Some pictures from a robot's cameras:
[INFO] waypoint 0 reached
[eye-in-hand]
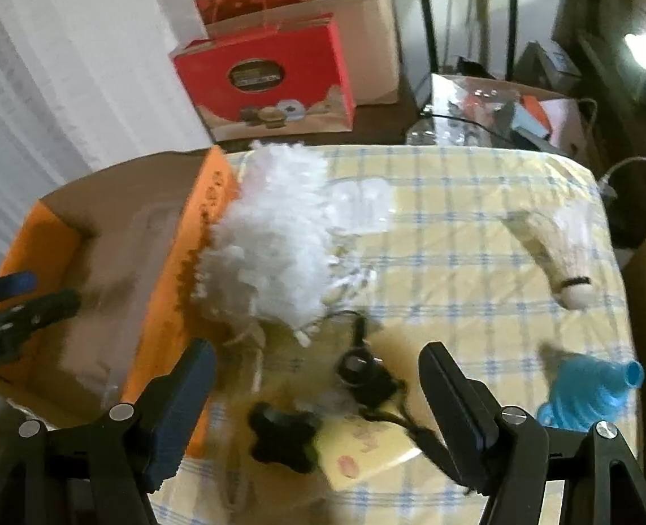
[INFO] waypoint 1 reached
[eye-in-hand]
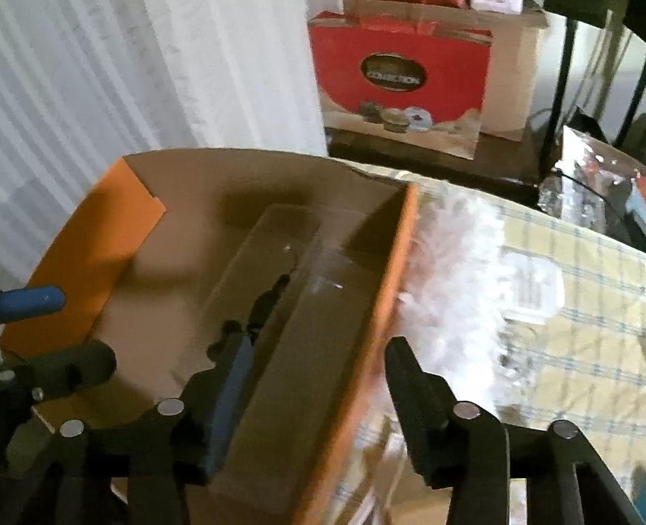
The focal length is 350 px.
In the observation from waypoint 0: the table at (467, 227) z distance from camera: 0.29m
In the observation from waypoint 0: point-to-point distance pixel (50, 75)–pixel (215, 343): 0.40m
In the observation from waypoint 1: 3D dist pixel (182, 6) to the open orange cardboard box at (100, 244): 0.26m
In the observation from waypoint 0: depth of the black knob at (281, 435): 0.15m
